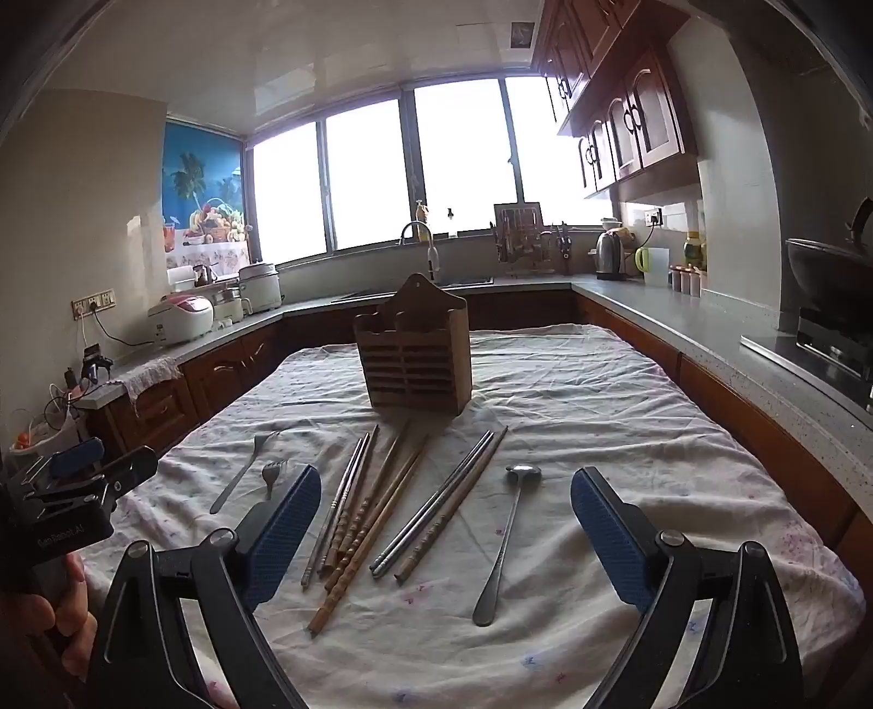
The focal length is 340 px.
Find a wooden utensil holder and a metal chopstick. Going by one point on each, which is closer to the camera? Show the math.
Wooden utensil holder: at (413, 346), depth ≈ 43.9 cm
Metal chopstick: at (392, 552), depth ≈ 23.1 cm
Comparison: 23.1 < 43.9
Answer: metal chopstick
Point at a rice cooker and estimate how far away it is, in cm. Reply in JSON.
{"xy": [259, 279], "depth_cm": 177.1}
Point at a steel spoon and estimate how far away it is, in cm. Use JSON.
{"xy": [486, 606], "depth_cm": 17.9}
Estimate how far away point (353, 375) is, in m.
0.65
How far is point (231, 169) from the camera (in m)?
1.83
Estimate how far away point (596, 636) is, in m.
0.14
